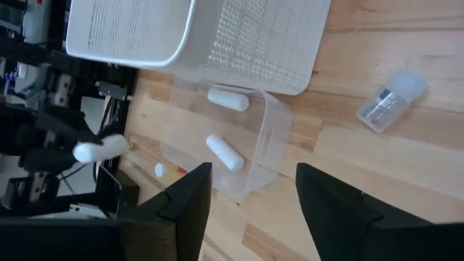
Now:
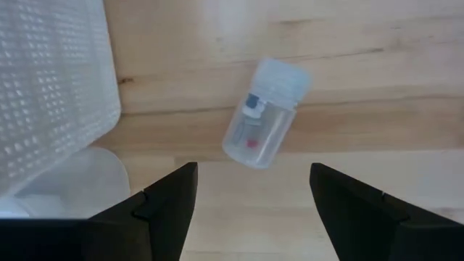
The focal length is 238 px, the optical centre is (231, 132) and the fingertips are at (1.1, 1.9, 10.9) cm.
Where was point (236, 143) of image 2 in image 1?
[365, 117]
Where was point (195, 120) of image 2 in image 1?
[343, 101]
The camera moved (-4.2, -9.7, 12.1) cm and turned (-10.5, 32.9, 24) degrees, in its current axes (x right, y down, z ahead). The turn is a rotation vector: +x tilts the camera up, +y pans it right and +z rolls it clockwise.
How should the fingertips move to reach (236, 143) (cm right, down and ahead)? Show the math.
Same point in image 1: (365, 117)
Lens distortion: small
With the camera's turn undone = (365, 117) rotated by (10.5, -32.9, -24) degrees = (197, 55)
Shift in y = 55 - 143 = -88 px
Pixels from centre = 55 - 132 = -77 px
Depth = (focal length * move down - pixels from centre * move ahead) / shift = (238 * (-9.7) - (-77) * 12.1) / (-88) = (-2308.6 - (-931.7)) / (-88) = -1376.9 / (-88) = 15.6 cm
Right of the camera = (x - centre x) * depth / focal length = (236 - 231) * 15.6 / 238 = 0.3 cm
Down from the camera = (y - centre y) * depth / focal length = (143 - 132) * 15.6 / 238 = 0.7 cm
Offset = (right, down, depth) - fingertips = (0.3, 0.7, 15.6) - (1.1, 1.9, 10.9) = (-0.8, -1.2, 4.7) cm
Between the fingers? no
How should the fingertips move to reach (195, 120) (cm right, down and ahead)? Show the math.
Same point in image 1: (343, 101)
Lens distortion: small
With the camera's turn undone = (343, 101) rotated by (10.5, -32.9, -24) degrees = (173, 45)
Shift in y = 45 - 120 = -75 px
Pixels from centre = 45 - 132 = -87 px
Depth = (focal length * move down - pixels from centre * move ahead) / shift = (238 * (-9.7) - (-87) * 12.1) / (-75) = (-2308.6 - (-1052.7)) / (-75) = -1255.9 / (-75) = 16.7 cm
Right of the camera = (x - centre x) * depth / focal length = (195 - 231) * 16.7 / 238 = -2.5 cm
Down from the camera = (y - centre y) * depth / focal length = (120 - 132) * 16.7 / 238 = -0.8 cm
Offset = (right, down, depth) - fingertips = (-2.5, -0.8, 16.7) - (1.1, 1.9, 10.9) = (-3.6, -2.7, 5.8) cm
Between the fingers? no
